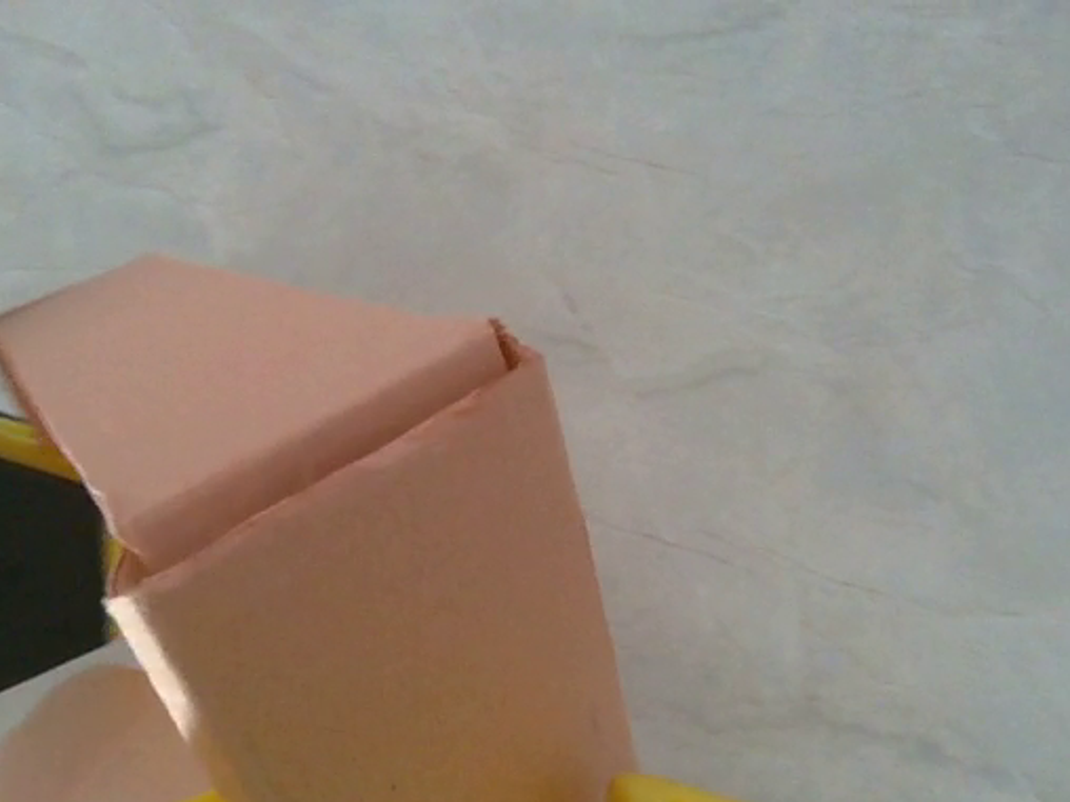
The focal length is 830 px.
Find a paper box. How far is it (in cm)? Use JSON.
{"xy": [354, 600], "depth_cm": 7.2}
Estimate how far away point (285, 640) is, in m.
0.069
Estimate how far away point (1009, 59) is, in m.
0.262
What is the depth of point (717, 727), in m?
0.252
